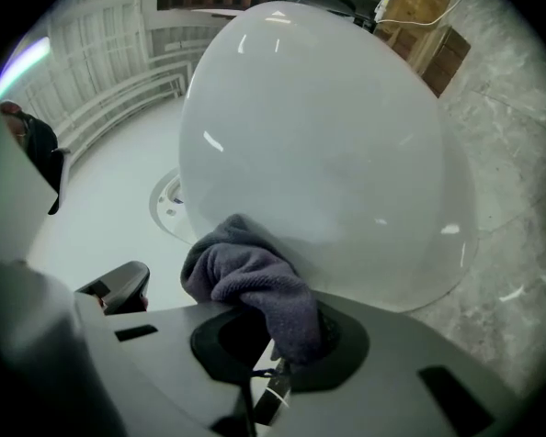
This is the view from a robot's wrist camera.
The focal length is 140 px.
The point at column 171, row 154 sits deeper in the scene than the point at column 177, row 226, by 46.5 cm.
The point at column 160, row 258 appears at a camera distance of 52.9 cm.
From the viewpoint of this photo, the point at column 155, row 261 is 51.9 cm away.
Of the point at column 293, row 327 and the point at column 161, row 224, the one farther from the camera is the point at column 161, row 224.
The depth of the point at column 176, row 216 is 41.3 cm.
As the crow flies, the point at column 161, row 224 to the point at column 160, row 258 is 23.0 cm.
